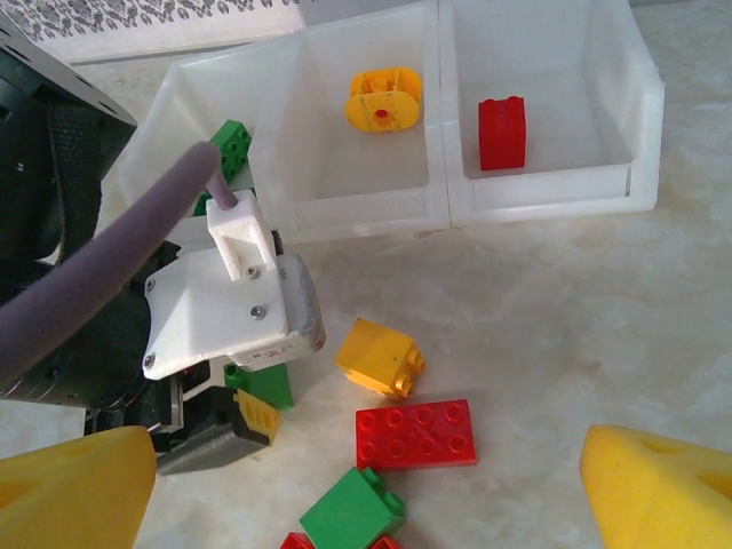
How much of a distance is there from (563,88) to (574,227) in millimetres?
136

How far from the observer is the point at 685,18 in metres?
0.371

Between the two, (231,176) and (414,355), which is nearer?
(414,355)

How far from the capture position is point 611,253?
285 mm

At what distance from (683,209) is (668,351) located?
10.1 cm

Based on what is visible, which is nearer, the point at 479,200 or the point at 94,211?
the point at 94,211

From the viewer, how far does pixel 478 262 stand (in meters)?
0.307

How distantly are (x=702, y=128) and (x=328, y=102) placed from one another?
0.962 feet

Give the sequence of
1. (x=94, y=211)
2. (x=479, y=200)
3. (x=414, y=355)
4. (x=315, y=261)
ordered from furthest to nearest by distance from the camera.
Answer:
(x=315, y=261), (x=479, y=200), (x=414, y=355), (x=94, y=211)

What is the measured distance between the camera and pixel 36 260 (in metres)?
0.153

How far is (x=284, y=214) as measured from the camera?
31.5 centimetres

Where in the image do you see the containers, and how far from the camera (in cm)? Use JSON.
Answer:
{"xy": [549, 195], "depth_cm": 27.5}

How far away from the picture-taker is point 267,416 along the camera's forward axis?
9.93 inches

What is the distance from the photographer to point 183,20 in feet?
1.798

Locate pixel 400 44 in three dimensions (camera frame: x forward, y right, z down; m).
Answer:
(0.364, 0.028, -0.192)

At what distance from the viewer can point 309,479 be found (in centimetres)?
26.4

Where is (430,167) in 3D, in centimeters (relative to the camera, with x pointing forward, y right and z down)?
(28.2, 4.0, -7.0)

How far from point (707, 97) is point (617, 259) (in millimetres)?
156
